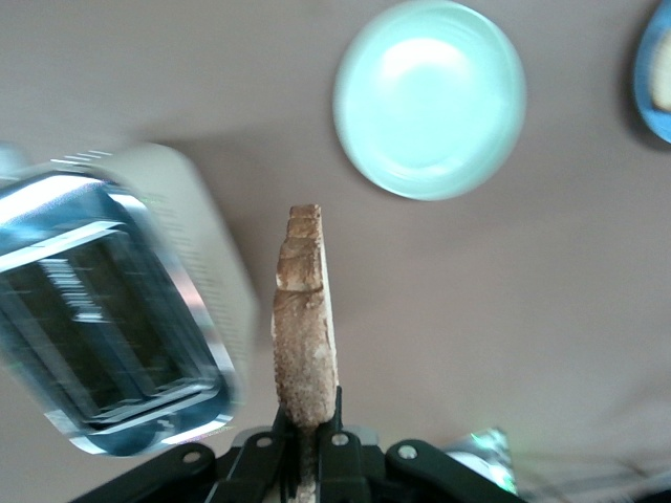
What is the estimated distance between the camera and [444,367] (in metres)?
0.583

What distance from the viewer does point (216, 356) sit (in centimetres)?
33.4

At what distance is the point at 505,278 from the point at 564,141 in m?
0.184

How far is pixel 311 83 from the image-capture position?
1.417ft

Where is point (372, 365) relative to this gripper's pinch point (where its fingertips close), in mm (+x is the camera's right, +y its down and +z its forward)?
(58, 90, 403)

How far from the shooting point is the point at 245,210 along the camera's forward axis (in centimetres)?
47.1

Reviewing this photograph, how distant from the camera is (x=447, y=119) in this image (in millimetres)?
455

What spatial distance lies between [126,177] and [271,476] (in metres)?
0.259

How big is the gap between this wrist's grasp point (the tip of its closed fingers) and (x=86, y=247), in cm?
22.6

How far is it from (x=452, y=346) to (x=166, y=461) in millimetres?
514

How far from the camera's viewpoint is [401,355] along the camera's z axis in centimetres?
56.7

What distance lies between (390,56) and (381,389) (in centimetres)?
43.2

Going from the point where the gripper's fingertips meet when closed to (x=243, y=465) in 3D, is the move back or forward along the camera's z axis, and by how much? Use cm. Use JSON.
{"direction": "back", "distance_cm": 6.1}

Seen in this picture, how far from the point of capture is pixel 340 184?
0.474 m

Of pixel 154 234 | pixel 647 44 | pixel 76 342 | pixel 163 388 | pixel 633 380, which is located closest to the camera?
pixel 154 234

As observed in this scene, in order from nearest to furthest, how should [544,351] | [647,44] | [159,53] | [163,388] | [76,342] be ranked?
[76,342]
[163,388]
[159,53]
[647,44]
[544,351]

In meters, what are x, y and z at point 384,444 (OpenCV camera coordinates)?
(0.070, 0.290, 0.621)

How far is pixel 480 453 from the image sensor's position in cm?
65.0

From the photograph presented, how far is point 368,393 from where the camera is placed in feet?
1.915

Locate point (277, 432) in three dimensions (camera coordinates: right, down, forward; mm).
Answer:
(-19, 54, 124)

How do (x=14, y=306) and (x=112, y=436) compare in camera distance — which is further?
(x=112, y=436)

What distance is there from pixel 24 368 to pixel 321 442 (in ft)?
0.996

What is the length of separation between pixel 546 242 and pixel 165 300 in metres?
0.467

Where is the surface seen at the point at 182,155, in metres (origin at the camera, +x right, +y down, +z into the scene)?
(-0.170, -0.110, 0.442)

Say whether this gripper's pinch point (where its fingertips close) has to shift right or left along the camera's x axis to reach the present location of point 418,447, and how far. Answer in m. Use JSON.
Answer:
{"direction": "right", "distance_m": 0.032}

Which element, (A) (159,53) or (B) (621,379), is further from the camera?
(B) (621,379)
